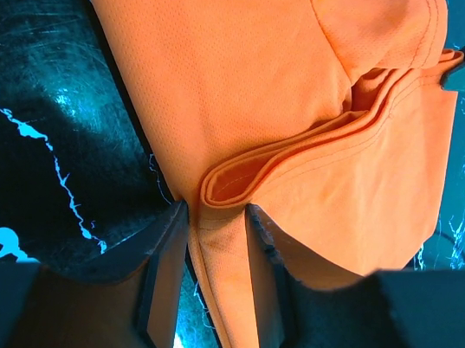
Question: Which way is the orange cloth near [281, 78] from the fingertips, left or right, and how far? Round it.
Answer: 3 cm right.

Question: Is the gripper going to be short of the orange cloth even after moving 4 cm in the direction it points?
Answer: Yes.

